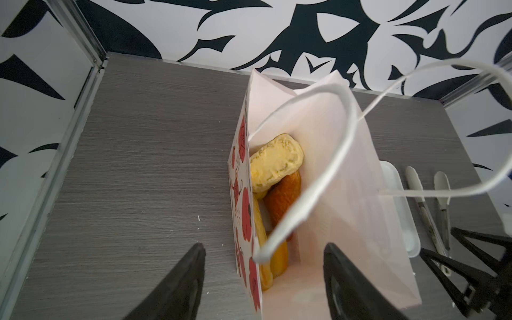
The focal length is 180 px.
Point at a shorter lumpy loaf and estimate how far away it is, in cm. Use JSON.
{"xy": [278, 159], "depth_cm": 29.4}
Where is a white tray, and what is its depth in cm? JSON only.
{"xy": [392, 177], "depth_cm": 49.6}
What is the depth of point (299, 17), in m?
0.433
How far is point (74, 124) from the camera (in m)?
0.413
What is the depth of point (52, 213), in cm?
30.7
